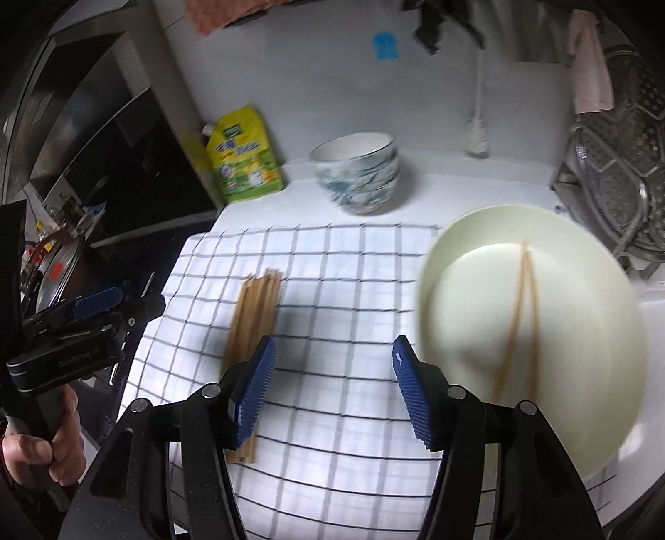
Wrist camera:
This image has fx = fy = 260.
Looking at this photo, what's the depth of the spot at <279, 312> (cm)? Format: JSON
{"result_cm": 30.2}
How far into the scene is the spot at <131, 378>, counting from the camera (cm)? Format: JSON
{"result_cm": 27.4}
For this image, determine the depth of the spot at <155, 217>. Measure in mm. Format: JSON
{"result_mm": 481}
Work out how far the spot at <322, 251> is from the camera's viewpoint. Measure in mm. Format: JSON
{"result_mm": 335}
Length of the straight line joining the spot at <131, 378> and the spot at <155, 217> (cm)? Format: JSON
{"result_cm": 37.9}
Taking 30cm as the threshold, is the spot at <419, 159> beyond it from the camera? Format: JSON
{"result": true}
